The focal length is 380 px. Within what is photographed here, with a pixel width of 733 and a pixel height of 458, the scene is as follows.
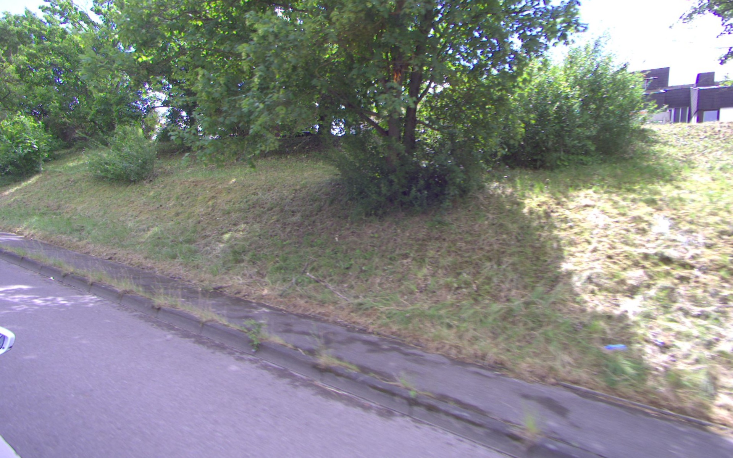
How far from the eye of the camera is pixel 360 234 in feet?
27.2

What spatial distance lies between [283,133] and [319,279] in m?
2.65

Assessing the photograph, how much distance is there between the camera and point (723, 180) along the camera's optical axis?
26.5 ft

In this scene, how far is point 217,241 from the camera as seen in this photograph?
9.27 meters

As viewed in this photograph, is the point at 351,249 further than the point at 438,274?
Yes

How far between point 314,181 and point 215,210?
301cm

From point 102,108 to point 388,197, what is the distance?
756 inches

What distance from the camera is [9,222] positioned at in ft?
43.8

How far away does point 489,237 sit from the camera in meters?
7.16

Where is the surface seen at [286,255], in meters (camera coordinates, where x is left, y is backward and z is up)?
(1.74, -7.99, -0.33)

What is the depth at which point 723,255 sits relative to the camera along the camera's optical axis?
17.8 feet

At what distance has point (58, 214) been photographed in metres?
13.5

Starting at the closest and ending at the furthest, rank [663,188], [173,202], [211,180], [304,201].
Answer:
[663,188]
[304,201]
[173,202]
[211,180]

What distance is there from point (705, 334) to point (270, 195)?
10.0 metres

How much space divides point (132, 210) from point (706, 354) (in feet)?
46.6

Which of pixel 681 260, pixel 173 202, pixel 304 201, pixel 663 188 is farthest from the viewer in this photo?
pixel 173 202

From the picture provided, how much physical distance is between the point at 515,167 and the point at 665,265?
232 inches

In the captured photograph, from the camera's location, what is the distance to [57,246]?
10452mm

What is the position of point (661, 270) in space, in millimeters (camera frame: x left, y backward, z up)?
(-4294, -5521, -433)

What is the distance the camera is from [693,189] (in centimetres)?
760

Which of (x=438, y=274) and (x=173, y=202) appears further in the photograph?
(x=173, y=202)

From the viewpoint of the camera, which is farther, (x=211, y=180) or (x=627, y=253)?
(x=211, y=180)

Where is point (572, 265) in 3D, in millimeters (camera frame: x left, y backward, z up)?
(-3283, -6069, -403)
